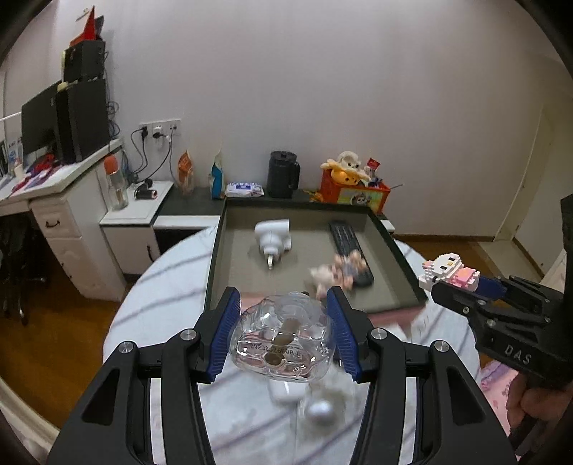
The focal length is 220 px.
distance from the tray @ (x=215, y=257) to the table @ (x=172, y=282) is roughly 83 mm
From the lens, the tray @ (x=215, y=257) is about 283 mm away.
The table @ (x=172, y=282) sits 291 mm from the camera.
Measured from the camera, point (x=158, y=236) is 902 mm away.
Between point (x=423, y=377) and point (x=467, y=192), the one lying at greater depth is point (x=467, y=192).
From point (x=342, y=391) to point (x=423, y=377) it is 149 mm.
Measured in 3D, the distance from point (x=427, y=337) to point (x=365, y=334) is 283 mm.
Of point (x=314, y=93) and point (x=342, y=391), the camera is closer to point (x=342, y=391).
